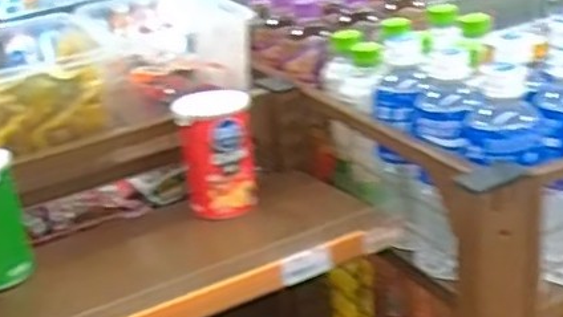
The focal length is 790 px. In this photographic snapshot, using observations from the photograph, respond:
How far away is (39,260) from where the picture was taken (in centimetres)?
78.0

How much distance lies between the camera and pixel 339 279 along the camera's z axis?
948 mm

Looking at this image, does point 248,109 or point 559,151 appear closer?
point 559,151

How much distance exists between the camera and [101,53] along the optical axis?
0.86 metres

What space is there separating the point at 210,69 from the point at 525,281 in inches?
19.78

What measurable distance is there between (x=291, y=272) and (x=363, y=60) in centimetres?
26.5

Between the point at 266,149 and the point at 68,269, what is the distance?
25.4 centimetres

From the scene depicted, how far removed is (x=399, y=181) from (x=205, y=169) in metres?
0.19

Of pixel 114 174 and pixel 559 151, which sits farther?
pixel 114 174

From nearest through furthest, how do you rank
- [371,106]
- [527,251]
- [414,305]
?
[527,251] < [371,106] < [414,305]

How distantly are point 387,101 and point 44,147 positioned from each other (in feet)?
1.21

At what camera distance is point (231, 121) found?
2.591ft

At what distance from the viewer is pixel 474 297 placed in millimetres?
646

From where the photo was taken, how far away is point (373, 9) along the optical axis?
1002 mm

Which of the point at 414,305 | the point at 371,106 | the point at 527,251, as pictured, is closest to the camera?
the point at 527,251

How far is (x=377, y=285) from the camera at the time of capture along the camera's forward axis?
1.02m

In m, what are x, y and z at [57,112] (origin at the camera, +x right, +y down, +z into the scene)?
(-0.246, -0.051, 0.868)

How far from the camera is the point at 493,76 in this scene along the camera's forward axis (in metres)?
0.67

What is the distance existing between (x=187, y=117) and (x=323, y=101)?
162 mm

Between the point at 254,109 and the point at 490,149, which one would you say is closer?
the point at 490,149

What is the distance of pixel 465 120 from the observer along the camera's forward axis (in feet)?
2.27

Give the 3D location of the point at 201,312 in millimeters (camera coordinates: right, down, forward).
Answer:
(-68, 130, 663)

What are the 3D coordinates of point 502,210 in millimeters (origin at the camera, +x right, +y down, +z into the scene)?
(171, 40, 617)
